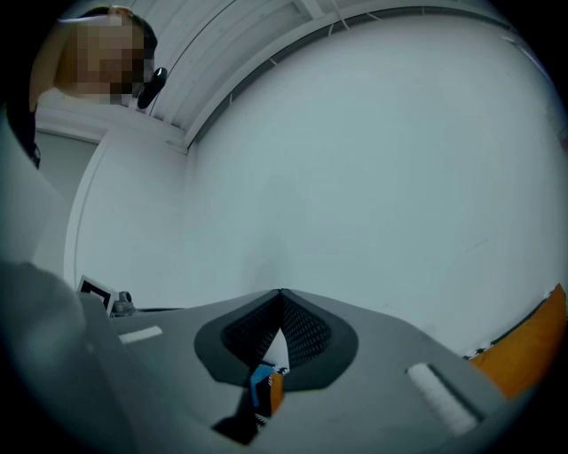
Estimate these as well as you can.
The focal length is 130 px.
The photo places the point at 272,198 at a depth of 57.9 centimeters.
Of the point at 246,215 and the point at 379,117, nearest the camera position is the point at 379,117.
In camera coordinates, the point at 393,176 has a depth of 33.0 centimeters.
